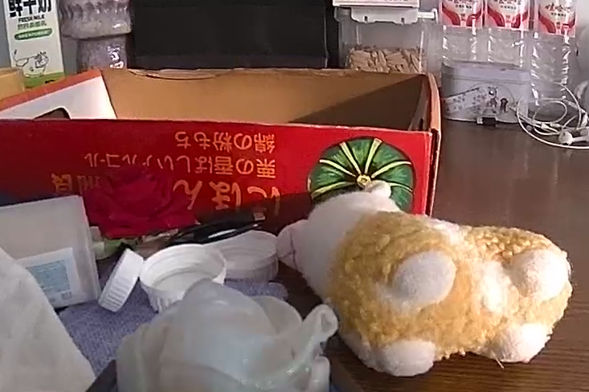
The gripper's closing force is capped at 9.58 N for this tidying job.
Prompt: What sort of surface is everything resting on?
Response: The things are on a dark brown tabletop.

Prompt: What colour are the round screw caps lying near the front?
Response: White

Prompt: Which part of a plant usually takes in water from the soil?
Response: The roots

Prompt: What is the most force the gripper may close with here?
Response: The gripper may close with at most 9.58 N.

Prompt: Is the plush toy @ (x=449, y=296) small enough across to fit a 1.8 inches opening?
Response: No

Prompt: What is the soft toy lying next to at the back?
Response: A big cardboard box

